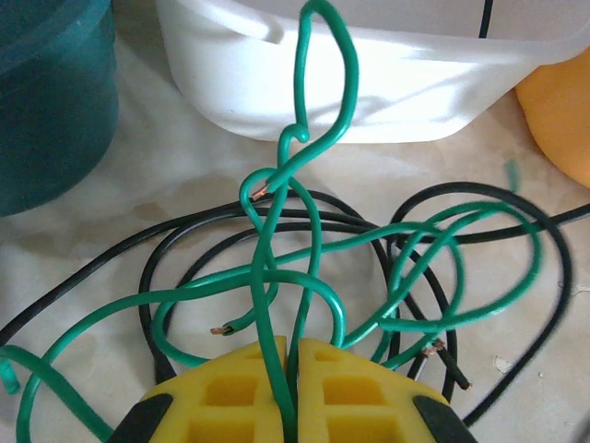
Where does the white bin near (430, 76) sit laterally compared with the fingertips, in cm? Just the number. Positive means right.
+4.2
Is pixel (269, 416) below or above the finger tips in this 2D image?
below
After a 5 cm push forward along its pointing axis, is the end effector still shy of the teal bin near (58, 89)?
no
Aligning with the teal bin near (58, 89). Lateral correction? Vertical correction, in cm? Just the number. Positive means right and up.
(-5.5, +6.3)
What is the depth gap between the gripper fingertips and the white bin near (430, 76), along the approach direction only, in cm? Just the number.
5.0
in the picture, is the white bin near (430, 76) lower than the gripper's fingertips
no
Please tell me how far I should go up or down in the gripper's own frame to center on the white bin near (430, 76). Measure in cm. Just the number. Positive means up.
+6.4
